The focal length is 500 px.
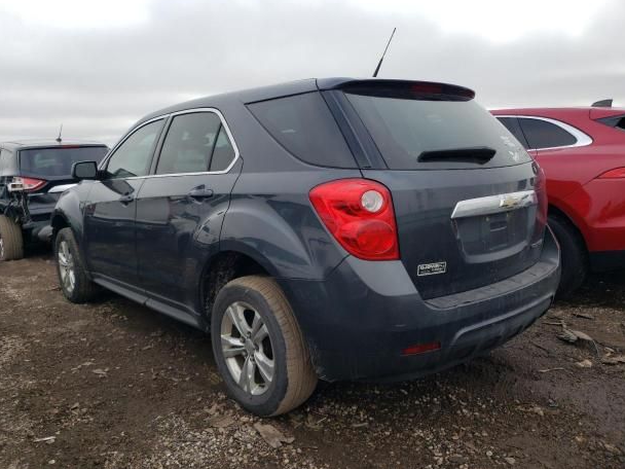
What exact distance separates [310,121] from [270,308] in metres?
0.86

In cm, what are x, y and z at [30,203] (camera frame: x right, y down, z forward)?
(-352, -39, 627)

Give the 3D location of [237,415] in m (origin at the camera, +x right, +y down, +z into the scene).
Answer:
(-0.38, 0.92, 2.58)

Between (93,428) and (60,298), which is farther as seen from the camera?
(60,298)

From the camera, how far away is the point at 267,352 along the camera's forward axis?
2484mm

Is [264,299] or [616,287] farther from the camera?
[616,287]

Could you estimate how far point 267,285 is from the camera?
2.35 m

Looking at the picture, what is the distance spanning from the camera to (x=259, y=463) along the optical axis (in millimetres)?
2202

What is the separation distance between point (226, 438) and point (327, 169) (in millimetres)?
1347

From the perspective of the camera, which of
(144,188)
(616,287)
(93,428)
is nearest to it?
(93,428)

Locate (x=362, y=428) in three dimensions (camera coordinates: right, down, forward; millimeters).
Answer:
(241, 935, 2441)

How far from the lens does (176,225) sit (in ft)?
9.37

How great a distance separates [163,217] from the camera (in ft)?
9.75

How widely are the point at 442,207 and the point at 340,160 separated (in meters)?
0.47

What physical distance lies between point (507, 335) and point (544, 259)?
2.00 ft

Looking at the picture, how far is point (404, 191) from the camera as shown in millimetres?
2066

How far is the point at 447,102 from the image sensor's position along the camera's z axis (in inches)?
104

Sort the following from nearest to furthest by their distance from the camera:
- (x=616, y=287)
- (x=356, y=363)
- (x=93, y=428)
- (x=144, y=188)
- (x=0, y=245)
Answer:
1. (x=356, y=363)
2. (x=93, y=428)
3. (x=144, y=188)
4. (x=616, y=287)
5. (x=0, y=245)

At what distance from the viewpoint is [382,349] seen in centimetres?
203

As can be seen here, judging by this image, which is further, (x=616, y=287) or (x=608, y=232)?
(x=616, y=287)

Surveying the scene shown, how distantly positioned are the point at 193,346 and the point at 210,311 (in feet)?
2.57

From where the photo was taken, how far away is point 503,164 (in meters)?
2.48

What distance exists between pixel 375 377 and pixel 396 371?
0.10 m
